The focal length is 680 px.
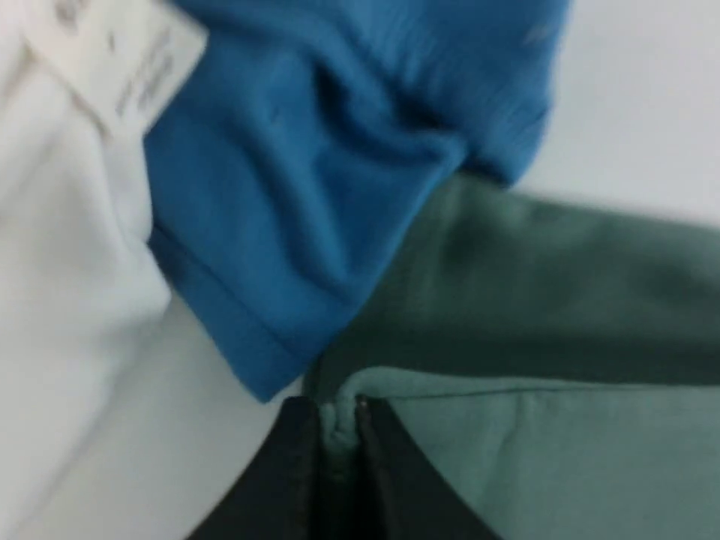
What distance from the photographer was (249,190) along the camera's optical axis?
5.58 inches

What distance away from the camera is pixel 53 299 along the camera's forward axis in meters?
0.135

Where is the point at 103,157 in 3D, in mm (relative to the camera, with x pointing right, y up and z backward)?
(-46, 20, -121)

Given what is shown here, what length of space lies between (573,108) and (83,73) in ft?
0.382

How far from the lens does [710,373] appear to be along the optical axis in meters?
0.170

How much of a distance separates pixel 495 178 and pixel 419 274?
0.030m

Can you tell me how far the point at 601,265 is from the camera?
0.169 meters

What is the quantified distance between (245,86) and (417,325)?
0.241ft

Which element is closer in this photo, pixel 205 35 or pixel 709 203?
pixel 205 35

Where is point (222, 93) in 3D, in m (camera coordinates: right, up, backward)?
(-0.027, 0.035, -0.133)

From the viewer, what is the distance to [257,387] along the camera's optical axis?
156 millimetres

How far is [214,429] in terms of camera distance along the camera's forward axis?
0.174m

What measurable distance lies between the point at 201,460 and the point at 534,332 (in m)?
0.091

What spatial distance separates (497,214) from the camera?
0.168 meters

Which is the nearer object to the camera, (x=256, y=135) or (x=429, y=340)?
(x=256, y=135)

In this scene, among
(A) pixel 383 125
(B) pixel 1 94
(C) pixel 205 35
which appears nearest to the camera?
(B) pixel 1 94

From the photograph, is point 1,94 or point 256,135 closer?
point 1,94

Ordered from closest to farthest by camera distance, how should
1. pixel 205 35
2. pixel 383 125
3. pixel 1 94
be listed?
pixel 1 94 < pixel 205 35 < pixel 383 125

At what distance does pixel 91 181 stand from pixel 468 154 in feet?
0.283

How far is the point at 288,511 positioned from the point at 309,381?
92mm

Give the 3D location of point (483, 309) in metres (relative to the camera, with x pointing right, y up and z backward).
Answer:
(0.031, -0.010, -0.171)

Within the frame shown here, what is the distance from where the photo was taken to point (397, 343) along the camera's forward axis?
0.172 metres

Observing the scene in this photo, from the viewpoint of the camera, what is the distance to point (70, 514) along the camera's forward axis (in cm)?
17.4
